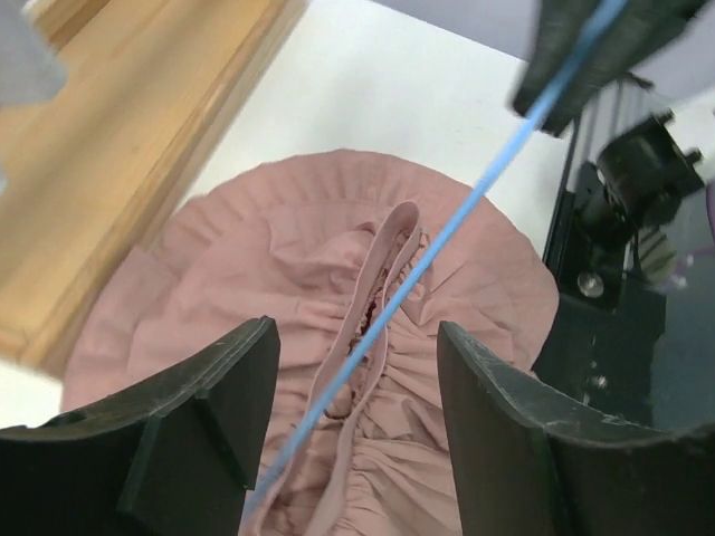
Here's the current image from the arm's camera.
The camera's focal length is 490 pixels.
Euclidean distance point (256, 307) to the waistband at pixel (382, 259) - 4.7in
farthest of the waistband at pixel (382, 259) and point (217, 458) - the waistband at pixel (382, 259)
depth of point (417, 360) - 14.6in
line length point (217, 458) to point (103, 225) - 17.4in
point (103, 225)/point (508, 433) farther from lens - point (103, 225)
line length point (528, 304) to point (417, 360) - 7.0in
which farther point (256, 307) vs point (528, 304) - point (528, 304)
